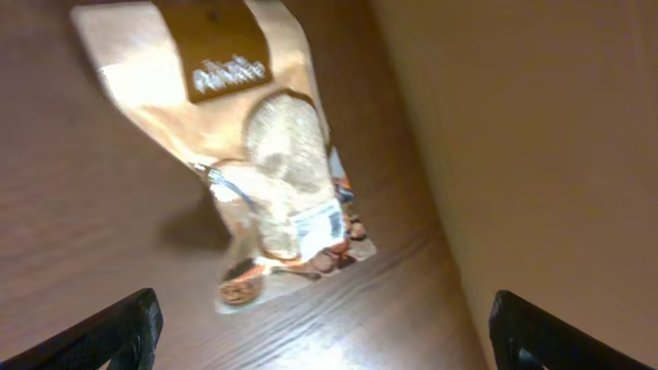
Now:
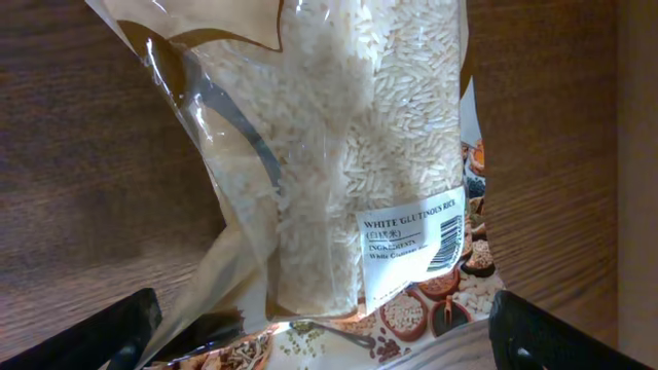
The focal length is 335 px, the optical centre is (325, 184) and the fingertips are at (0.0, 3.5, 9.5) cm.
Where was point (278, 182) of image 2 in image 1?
[255, 210]
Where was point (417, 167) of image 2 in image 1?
[312, 193]
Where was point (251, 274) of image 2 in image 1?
[251, 246]
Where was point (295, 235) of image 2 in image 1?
[266, 229]
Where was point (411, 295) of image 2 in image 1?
[325, 254]
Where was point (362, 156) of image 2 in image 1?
[288, 193]
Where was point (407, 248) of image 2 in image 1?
[315, 229]
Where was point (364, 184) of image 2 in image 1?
[291, 205]
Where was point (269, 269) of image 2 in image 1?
[258, 243]
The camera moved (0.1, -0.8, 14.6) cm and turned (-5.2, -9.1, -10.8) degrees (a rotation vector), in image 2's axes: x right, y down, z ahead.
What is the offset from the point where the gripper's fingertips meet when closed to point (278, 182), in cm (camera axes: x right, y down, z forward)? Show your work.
Same point in image 1: (255, 210)
Lens distortion: small
With the camera's turn undone = (255, 210) rotated by (5.2, 9.1, 10.8) degrees = (308, 171)
Disparity in x = 308 − 278 = 30 px
Pixels from centre = 308 − 325 = -17 px
Depth = (focal length × move right − pixels from centre × move ahead) / disparity = (335 × 0.1 − (-17) × 14.6) / 30 = (33.5 − (-248.2)) / 30 = 281.7 / 30 = 9.4 cm
Right of the camera = (x − centre x) × depth / focal length = (278 − 325) × 9.4 / 335 = -1.3 cm
Down from the camera = (y − centre y) × depth / focal length = (182 − 184) × 9.4 / 335 = -0.1 cm
Offset = (right, down, depth) − fingertips = (-1.3, -0.1, 9.4) − (0.0, 3.5, 9.5) = (-1.3, -3.6, -0.1) cm
Between the fingers? no
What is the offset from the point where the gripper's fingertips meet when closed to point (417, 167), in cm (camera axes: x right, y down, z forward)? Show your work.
Same point in image 1: (312, 193)
Lens distortion: small
With the camera's turn undone = (312, 193) rotated by (5.2, 9.1, 10.8) degrees = (367, 165)
Disparity in x = 367 − 417 = -50 px
Pixels from centre = 367 − 325 = 42 px
Depth = (focal length × move right − pixels from centre × move ahead) / disparity = (335 × 0.1 − 42 × 14.6) / (-50) = (33.5 − 613.2) / (-50) = -579.7 / (-50) = 11.6 cm
Right of the camera = (x − centre x) × depth / focal length = (417 − 325) × 11.6 / 335 = 3.2 cm
Down from the camera = (y − centre y) × depth / focal length = (167 − 184) × 11.6 / 335 = -0.6 cm
Offset = (right, down, depth) − fingertips = (3.2, -0.6, 11.6) − (0.0, 3.5, 9.5) = (3.2, -4.1, 2.1) cm
Between the fingers? no
